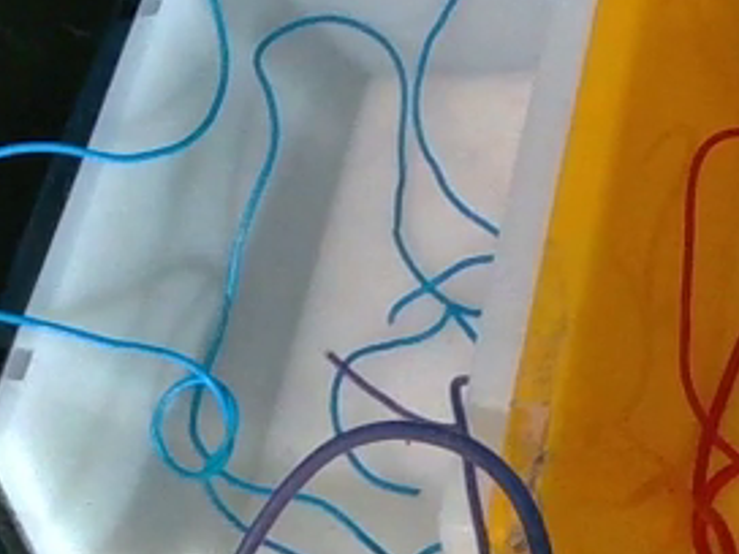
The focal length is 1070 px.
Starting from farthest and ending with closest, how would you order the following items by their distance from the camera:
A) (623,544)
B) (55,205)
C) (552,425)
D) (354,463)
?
(354,463) > (55,205) > (623,544) > (552,425)

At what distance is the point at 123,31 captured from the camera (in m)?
0.264

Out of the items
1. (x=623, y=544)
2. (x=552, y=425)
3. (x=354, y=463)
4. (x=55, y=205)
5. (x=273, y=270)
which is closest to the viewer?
(x=552, y=425)

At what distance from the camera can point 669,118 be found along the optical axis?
194 millimetres

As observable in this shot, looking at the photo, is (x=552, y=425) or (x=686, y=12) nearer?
(x=552, y=425)

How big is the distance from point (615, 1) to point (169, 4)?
11.9cm

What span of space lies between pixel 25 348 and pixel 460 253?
107 mm

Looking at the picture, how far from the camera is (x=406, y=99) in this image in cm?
30.5

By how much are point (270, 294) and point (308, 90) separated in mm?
57

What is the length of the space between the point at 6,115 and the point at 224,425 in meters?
0.147

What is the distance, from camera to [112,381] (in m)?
0.252

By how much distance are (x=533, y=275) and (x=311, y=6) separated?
12.6 cm

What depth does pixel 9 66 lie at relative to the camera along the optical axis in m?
0.359

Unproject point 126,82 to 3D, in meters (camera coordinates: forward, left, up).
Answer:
(0.256, 0.055, 0.045)

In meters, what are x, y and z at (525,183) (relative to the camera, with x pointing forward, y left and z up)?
(0.184, -0.027, 0.016)

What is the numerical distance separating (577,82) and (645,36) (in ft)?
0.048

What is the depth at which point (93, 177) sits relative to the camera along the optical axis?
0.817 feet

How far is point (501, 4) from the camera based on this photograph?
25.0 cm

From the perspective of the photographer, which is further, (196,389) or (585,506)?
(196,389)

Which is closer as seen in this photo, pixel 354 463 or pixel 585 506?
pixel 585 506

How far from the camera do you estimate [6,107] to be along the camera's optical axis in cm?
36.3

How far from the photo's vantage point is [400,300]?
0.287 metres

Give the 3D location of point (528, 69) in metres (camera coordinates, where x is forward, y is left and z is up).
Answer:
(0.280, -0.043, 0.056)
